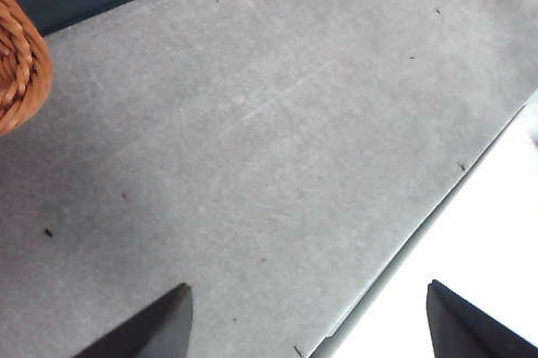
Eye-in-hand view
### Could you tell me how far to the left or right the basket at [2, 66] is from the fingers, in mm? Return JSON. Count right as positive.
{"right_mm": -141}

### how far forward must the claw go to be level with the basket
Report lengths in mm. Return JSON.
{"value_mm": 126}

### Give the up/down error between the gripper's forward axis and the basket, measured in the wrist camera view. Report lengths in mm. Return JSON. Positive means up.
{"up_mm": 39}

